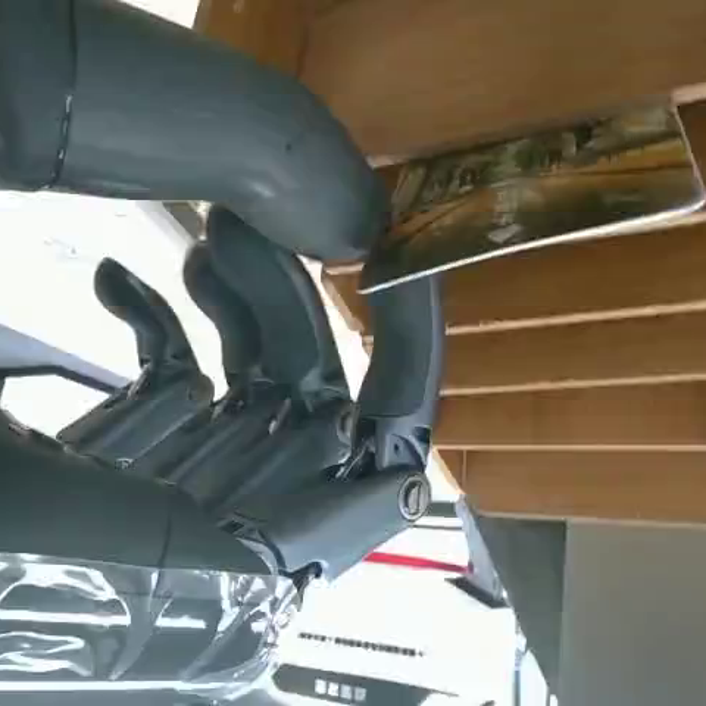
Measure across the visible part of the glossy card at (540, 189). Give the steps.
Actual size ≈ 5.3 cm
Edges: (388, 226), (692, 153)
Apparent size = √((692 - 388)² + (226 - 153)²) = 313 px
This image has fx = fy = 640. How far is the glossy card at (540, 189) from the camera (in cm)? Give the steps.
Depth = focal length · actual size / apparent size = 640 · 5.3 / 313 = 10.8 cm
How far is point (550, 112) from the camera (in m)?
0.115
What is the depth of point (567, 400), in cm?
19.0
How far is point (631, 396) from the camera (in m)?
0.181
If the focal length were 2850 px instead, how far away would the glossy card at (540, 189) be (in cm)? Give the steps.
Depth = focal length · actual size / apparent size = 2850 · 5.3 / 313 = 48.3 cm
